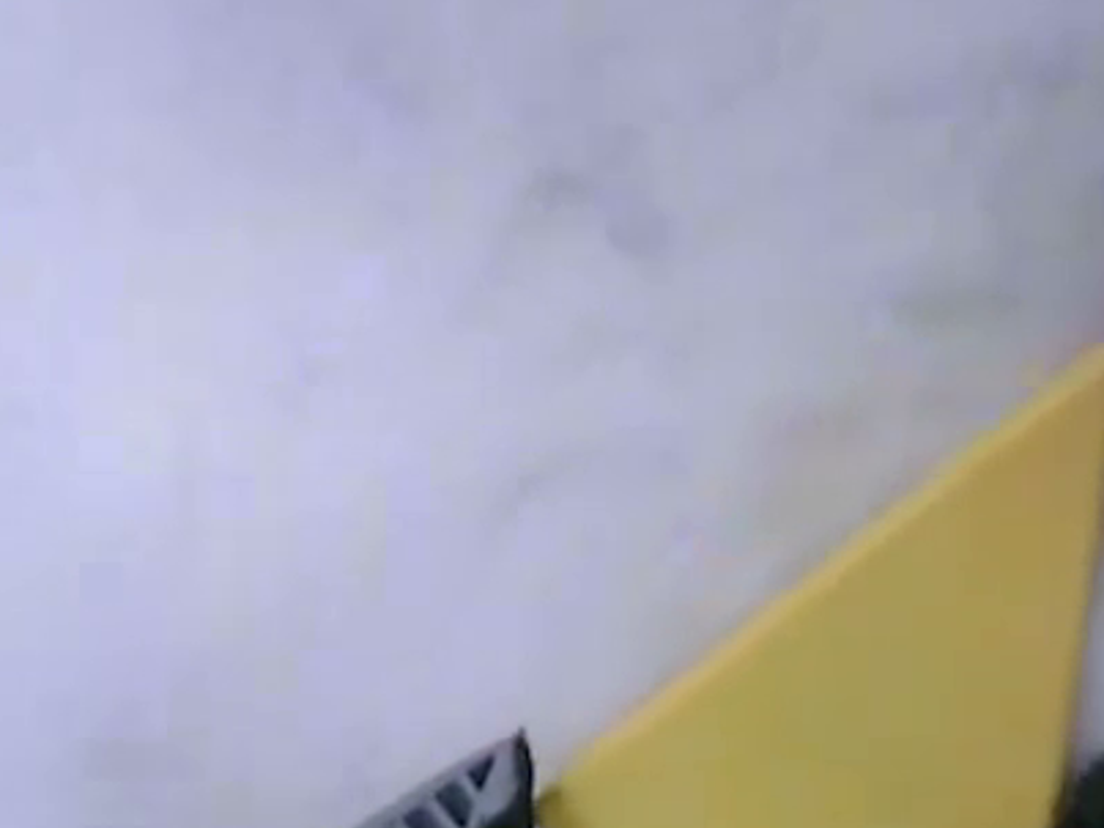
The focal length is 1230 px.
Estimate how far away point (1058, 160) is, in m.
0.097
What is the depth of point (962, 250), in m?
0.100
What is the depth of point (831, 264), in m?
0.102
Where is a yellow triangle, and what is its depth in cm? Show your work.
Position in the image: (814, 823)
Edges: (622, 725), (1055, 790)
Size in the image = √((1055 − 622)² + (790 − 725)²) = 438 px
Real size ≈ 3.8 cm
Depth = focal length × real size ÷ size in the image = 1230 × 3.8 ÷ 438 = 10.7 cm
